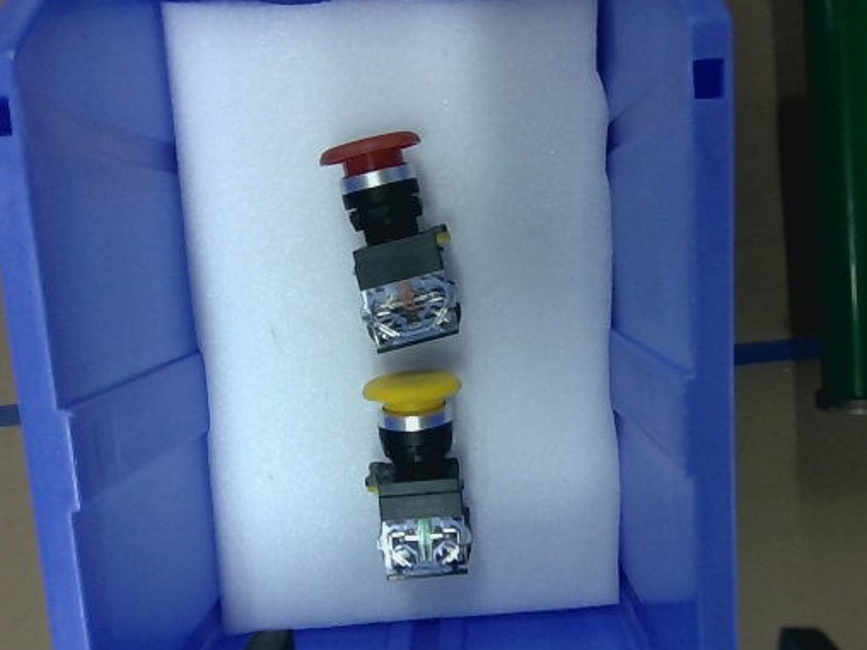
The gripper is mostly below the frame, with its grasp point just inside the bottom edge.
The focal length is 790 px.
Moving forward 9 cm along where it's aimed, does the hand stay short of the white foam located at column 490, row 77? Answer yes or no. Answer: yes
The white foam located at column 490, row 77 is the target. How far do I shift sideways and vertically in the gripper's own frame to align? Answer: left by 10 mm, up by 152 mm
